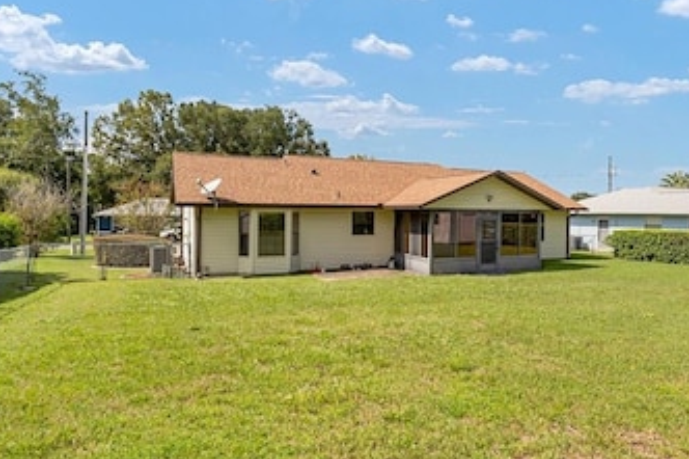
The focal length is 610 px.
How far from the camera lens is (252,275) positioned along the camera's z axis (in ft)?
62.7

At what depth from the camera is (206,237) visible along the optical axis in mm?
19301

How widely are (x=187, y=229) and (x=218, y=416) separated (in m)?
16.0

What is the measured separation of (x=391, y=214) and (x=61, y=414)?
16239mm

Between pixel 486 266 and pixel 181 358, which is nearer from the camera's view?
pixel 181 358

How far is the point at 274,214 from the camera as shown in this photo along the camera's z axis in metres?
19.7

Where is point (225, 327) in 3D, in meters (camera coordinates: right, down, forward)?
(-1.80, 1.54, 10.04)

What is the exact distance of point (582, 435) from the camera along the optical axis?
504 cm

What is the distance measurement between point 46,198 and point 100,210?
17.4 m

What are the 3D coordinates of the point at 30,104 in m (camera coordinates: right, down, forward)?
(-24.86, -10.13, 53.44)

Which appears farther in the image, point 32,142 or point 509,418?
point 32,142

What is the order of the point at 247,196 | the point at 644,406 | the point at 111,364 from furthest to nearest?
the point at 247,196 → the point at 111,364 → the point at 644,406

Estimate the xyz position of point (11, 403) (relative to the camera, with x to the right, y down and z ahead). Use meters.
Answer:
(-3.04, 1.62, 6.26)

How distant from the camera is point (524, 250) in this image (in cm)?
2083

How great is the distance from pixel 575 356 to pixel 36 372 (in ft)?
21.1

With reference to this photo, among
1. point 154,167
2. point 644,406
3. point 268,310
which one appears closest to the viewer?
point 644,406

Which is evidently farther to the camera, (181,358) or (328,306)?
(328,306)

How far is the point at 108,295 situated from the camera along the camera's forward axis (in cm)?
1390

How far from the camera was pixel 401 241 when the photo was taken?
21123mm

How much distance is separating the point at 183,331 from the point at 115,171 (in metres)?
41.9

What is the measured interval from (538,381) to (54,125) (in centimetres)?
5308

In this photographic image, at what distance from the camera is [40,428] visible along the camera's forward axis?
5.58m

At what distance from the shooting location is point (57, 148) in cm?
5142
